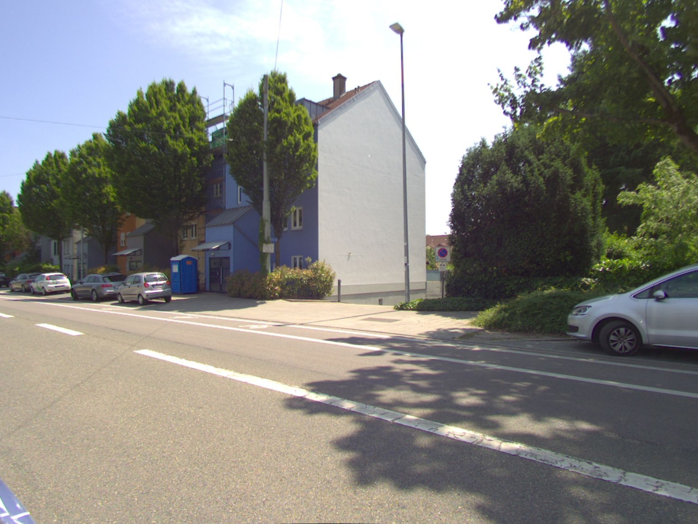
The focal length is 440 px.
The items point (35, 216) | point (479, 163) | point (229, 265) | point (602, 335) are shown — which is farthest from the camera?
point (35, 216)

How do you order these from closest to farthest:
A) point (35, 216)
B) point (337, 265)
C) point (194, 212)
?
point (337, 265) → point (194, 212) → point (35, 216)

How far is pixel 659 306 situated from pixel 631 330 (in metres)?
0.61

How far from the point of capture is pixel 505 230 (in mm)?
15123

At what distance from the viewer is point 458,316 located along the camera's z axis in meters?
13.7

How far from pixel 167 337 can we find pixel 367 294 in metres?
18.3

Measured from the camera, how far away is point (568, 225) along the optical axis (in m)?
14.3

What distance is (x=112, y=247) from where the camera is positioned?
36.2m

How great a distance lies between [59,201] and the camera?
131 ft

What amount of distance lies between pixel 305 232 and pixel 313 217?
0.99 meters

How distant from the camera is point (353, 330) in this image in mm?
11640

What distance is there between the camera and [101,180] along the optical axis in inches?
1320

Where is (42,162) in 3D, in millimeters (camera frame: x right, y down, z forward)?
(-29886, -9426, 41235)

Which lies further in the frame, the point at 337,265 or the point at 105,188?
the point at 105,188

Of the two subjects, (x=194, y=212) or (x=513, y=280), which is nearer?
(x=513, y=280)

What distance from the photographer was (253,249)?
25.6m

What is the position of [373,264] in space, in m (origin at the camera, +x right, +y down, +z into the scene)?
(1.51, 0.18, 27.54)

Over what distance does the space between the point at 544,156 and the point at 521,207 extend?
6.30ft

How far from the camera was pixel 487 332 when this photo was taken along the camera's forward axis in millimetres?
10780

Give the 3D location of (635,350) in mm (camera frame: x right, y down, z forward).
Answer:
(5016, 1512, 7869)

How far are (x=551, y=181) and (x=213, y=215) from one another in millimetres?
21888

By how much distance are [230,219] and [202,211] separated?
22.2 ft

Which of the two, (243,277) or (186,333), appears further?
(243,277)
